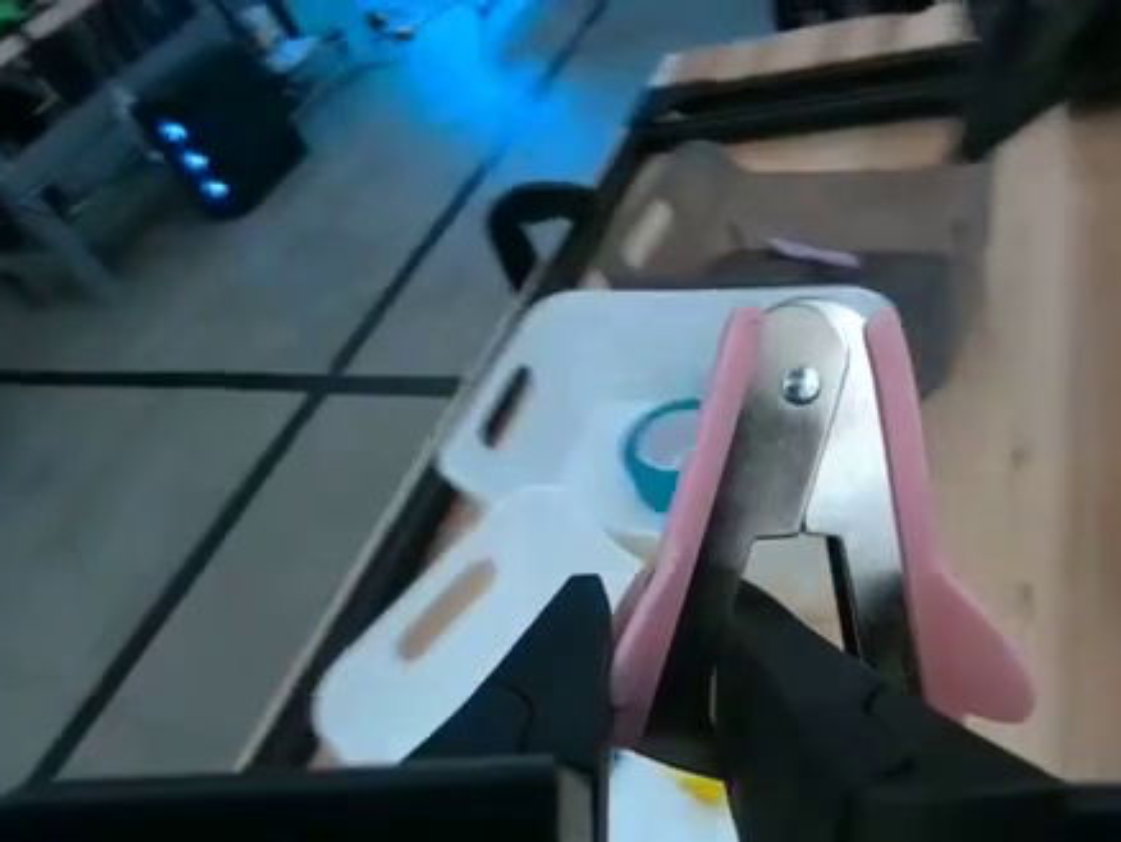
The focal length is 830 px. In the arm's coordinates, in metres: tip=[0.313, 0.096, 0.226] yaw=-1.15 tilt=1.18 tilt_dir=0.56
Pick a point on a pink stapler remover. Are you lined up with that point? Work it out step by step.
Pink stapler remover: at (804, 487)
Going straight down, the gripper lands at: (675, 613)
Gap right in the picture ~ 0.020 m
Gap up in the picture ~ 0.005 m
Picture right, in the arm's axes = (cos(yaw), sin(yaw)) = (cos(-1.15), sin(-1.15)) = (0.408, -0.913)
Picture up, in the arm's axes = (-sin(yaw), cos(yaw)) = (0.913, 0.408)
Move = gap right * picture right + gap up * picture up = 0.020 * (0.408, -0.913) + 0.005 * (0.913, 0.408) = (0.013, -0.016) m
New position = tip + move = (0.313, 0.096) + (0.013, -0.016) = (0.326, 0.080) m
Length of the move = sqrt(0.013**2 + (-0.016)**2) = 0.021 m
Lined up (within 0.02 m)? 0.021 >= 0.02, so no
